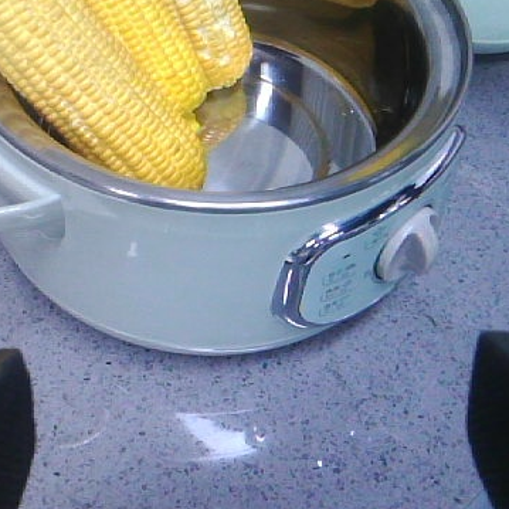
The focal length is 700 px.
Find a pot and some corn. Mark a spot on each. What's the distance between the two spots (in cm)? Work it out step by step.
Pot: pixel (244, 264), depth ~ 28.4 cm
Corn: pixel (14, 2), depth ~ 28.0 cm
Offset in the image plane ~ 13.9 cm
Depth offset = 28.4 - 28.0 = 0.4 cm
Total distance = sqrt(offset in the image plane**2 + depth offset**2) = sqrt(13.9**2 + 0.4**2) = 13.9 cm
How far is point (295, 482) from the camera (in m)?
0.33
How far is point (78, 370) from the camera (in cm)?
35.9
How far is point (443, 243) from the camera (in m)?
0.43
